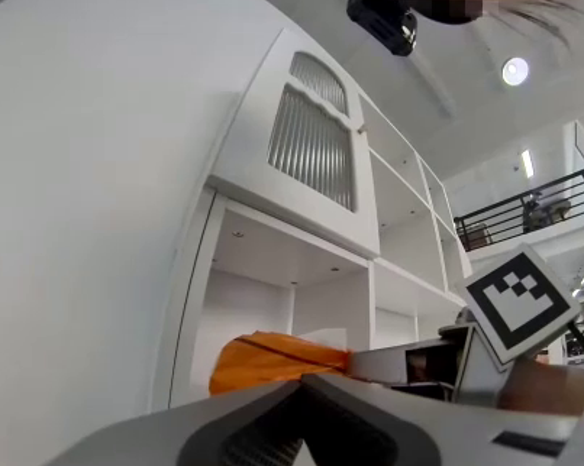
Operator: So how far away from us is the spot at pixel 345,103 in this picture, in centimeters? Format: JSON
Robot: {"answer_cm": 48}
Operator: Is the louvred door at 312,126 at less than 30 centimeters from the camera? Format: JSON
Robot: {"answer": false}
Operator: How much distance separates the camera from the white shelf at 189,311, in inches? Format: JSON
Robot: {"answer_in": 7}
